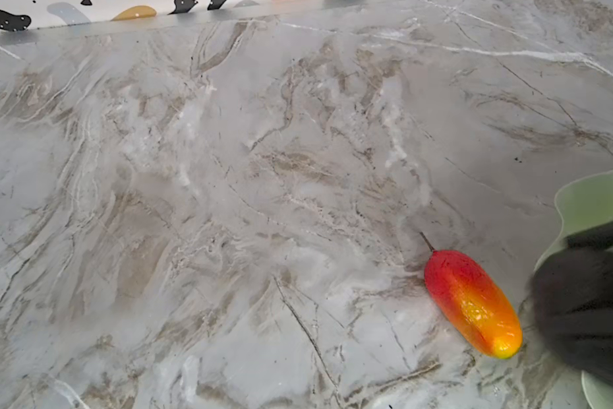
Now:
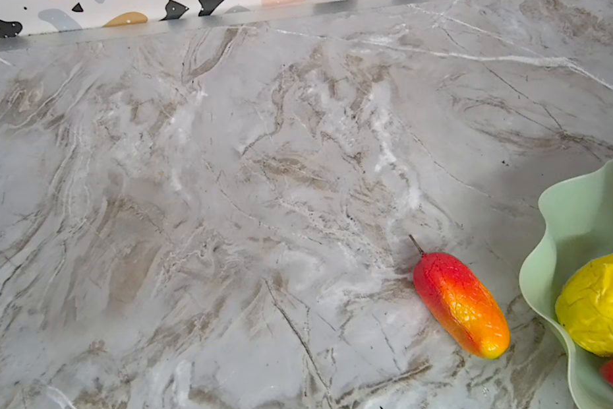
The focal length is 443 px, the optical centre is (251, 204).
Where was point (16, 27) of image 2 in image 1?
[25, 20]
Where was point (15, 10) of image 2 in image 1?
[24, 3]
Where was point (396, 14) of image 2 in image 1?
[408, 8]
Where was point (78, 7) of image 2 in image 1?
[86, 1]
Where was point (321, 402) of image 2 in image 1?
[330, 400]
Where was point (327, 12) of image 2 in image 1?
[337, 5]
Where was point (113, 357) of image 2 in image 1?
[120, 352]
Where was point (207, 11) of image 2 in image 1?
[216, 5]
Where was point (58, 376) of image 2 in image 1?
[66, 370]
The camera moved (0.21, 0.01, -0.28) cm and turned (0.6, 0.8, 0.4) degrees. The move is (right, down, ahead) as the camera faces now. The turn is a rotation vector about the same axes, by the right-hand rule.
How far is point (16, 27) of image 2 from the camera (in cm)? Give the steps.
Same point in image 1: (25, 20)
Lens distortion: small, but non-square pixels can throw off triangulation
Depth by eye ≈ 50.7 cm
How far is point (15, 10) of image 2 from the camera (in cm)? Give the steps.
Same point in image 1: (24, 3)
Lens distortion: small, but non-square pixels can throw off triangulation
Depth by eye ≈ 49.0 cm
